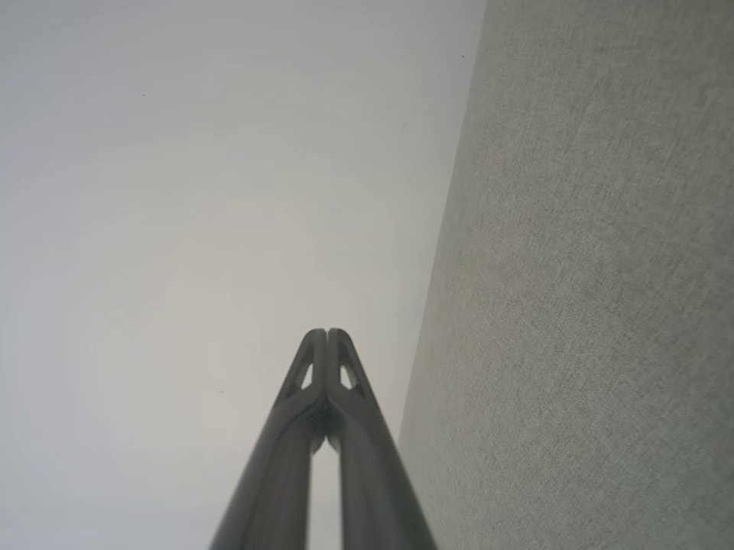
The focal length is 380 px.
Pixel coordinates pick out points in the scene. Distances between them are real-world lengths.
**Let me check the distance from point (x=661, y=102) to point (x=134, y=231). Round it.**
The actual distance between point (x=661, y=102) and point (x=134, y=231) is close to 0.53 m.

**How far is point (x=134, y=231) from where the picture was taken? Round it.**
The depth of point (x=134, y=231) is 0.48 m.

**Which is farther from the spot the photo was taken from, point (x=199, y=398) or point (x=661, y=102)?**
Of the pair point (x=199, y=398) and point (x=661, y=102), the one farther out is point (x=199, y=398).

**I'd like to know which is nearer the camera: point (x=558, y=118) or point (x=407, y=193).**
Depth-wise, of point (x=558, y=118) and point (x=407, y=193), the nearer is point (x=558, y=118).

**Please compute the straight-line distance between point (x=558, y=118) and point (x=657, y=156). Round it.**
The 3D distance between point (x=558, y=118) and point (x=657, y=156) comes to 0.07 m.

